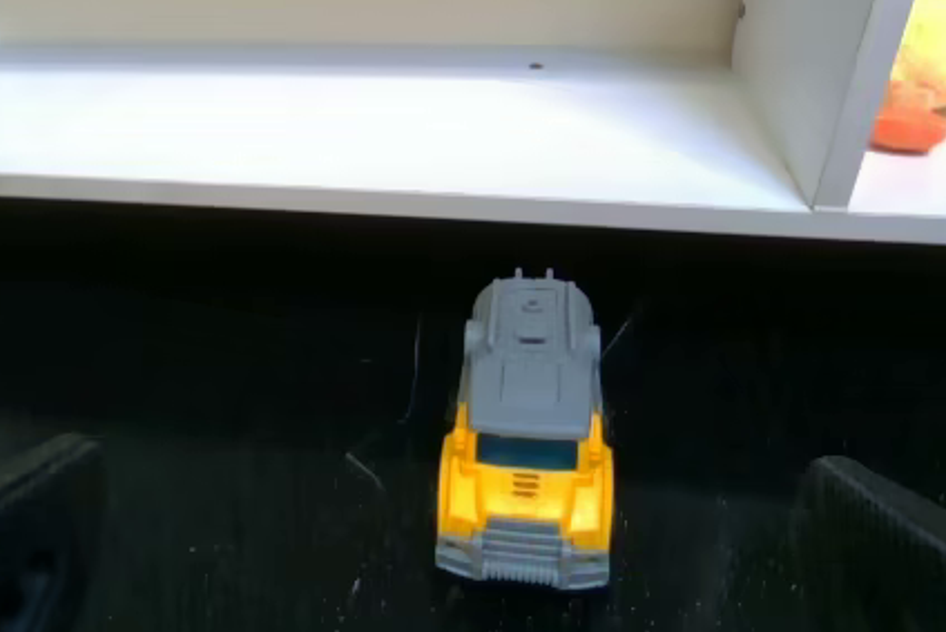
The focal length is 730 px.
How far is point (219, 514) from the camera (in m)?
0.28
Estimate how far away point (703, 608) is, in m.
0.24
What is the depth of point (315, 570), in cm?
25.9
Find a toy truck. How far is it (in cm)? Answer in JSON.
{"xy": [525, 470], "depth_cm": 22.9}
